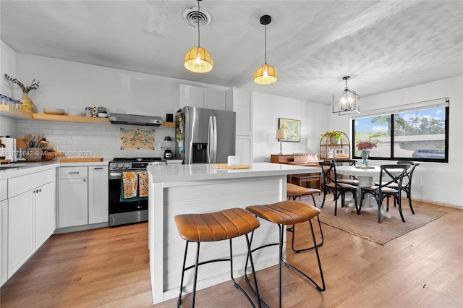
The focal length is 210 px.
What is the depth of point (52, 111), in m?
2.851
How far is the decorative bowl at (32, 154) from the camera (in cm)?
258.4
